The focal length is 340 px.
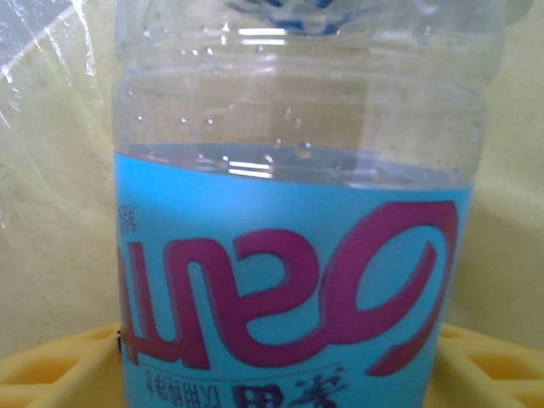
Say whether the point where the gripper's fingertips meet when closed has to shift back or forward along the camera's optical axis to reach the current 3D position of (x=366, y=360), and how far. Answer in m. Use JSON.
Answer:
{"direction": "back", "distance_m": 0.037}

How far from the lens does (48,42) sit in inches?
3.91

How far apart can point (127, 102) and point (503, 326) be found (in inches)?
11.65

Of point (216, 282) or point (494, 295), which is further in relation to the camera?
point (494, 295)

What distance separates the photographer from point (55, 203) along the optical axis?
122 millimetres

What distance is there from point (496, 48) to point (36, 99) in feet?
0.547

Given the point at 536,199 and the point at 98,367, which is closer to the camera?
the point at 98,367

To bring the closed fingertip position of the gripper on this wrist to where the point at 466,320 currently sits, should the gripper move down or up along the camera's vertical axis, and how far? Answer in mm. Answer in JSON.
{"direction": "down", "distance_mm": 68}

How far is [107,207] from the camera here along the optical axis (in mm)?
143

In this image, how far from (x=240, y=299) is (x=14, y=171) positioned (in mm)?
99

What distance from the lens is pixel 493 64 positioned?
136 millimetres

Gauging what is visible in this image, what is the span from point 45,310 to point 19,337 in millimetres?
12

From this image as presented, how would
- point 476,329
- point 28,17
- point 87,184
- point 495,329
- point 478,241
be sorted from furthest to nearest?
1. point 476,329
2. point 495,329
3. point 478,241
4. point 87,184
5. point 28,17

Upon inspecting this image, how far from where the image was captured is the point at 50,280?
0.423 ft

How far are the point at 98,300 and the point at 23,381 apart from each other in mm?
95

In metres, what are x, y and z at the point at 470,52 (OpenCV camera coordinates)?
(0.081, -0.063, 0.134)

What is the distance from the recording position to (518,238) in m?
0.203

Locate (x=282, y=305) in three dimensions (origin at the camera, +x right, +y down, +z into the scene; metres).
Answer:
(0.002, 0.015, 0.052)

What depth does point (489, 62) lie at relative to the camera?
136 mm

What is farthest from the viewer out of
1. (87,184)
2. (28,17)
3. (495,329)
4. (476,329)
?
(476,329)

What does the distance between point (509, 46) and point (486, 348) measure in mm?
116

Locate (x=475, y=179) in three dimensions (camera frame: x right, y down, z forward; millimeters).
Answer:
(123, -17, 200)

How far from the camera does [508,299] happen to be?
23.9cm

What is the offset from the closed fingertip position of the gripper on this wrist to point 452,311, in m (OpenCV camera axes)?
(0.170, 0.063, 0.220)

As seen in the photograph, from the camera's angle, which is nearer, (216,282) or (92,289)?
(216,282)

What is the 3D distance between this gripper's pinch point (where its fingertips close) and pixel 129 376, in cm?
3.9

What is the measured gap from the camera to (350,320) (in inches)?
2.13
